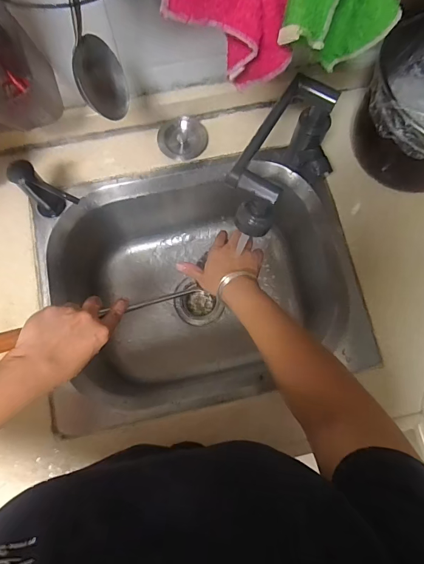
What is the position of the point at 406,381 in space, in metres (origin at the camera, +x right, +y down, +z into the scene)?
(0.289, 0.148, 0.532)

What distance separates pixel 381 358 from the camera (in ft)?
1.778

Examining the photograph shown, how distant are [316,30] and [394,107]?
23.0 centimetres

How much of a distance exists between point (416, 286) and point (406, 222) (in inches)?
4.46

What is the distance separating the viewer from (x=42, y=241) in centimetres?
59.2

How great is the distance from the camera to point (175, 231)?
2.603 feet

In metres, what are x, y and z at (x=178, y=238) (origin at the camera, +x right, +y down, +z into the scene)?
(-0.075, -0.098, 0.797)

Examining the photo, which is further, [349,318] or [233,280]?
[349,318]

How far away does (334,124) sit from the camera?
66.4 cm

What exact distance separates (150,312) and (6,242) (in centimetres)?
29.8

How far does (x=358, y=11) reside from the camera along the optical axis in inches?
12.83

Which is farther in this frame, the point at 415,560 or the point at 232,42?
the point at 232,42

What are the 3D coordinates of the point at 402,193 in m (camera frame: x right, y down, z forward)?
(0.328, -0.152, 0.615)

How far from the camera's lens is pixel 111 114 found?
45.3cm

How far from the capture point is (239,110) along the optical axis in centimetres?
65.5

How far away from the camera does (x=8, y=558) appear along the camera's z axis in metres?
0.201

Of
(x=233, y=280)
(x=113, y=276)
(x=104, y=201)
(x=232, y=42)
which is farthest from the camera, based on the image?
(x=113, y=276)

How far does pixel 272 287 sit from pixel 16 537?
0.629 metres

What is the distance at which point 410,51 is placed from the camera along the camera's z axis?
19.45 inches

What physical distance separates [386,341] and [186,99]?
518 mm

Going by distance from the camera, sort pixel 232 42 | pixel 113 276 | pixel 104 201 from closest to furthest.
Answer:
pixel 232 42 → pixel 104 201 → pixel 113 276

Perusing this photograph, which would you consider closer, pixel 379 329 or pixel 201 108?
pixel 379 329

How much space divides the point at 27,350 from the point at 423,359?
542mm
